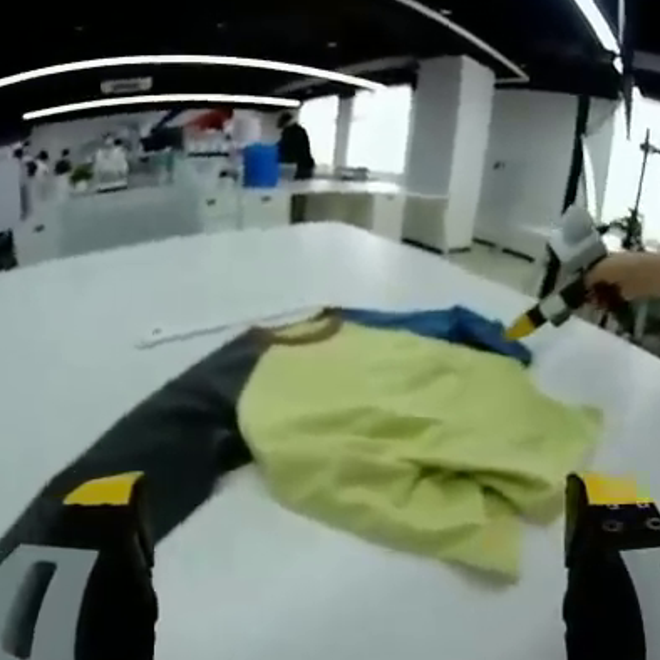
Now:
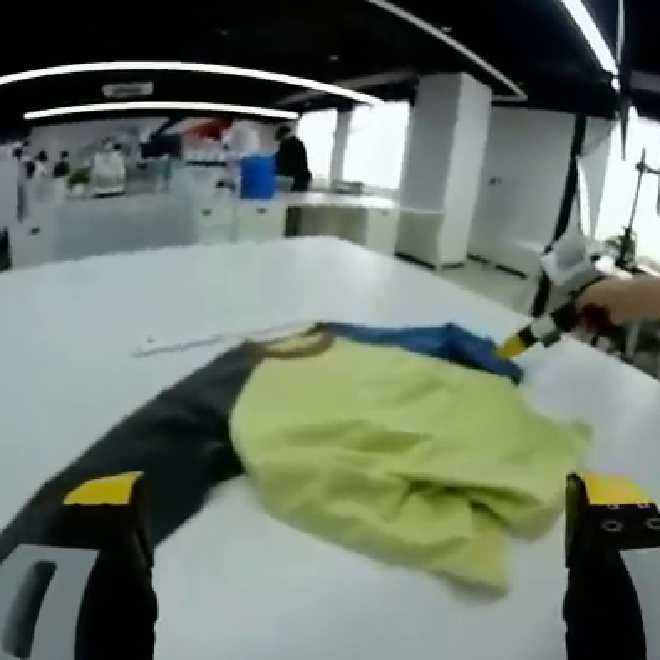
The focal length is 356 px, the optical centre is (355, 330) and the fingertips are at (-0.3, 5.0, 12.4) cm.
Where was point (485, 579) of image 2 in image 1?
[497, 566]
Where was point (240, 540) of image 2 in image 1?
[249, 530]
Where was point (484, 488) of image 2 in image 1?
[495, 472]
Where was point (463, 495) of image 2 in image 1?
[473, 479]
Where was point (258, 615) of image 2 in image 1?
[268, 606]
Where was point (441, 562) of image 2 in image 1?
[452, 549]
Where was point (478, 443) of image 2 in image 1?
[487, 427]
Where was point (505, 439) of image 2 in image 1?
[514, 423]
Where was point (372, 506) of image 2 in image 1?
[383, 492]
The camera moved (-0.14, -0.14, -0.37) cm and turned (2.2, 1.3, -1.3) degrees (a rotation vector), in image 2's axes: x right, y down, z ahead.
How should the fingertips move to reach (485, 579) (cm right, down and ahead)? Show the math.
Same point in image 1: (497, 566)
Lens distortion: too large to triangulate
Depth by eye: about 19.6 cm
Right of the camera: about 9.3 cm
Down from the camera: about 17.8 cm
Offset = (right, down, depth) - fingertips = (9.3, 17.8, 19.6) - (-0.3, 5.0, 12.4) = (9.6, 12.8, 7.2) cm
Between the fingers? no
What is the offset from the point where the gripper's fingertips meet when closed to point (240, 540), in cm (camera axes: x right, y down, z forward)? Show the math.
Same point in image 1: (249, 530)
Lens distortion: too large to triangulate
Depth by eye: about 21.3 cm
Right of the camera: about -8.3 cm
Down from the camera: about 15.0 cm
Offset = (right, down, depth) - fingertips = (-8.3, 15.0, 21.3) - (-0.3, 5.0, 12.4) = (-8.0, 10.0, 8.9) cm
Between the fingers? no
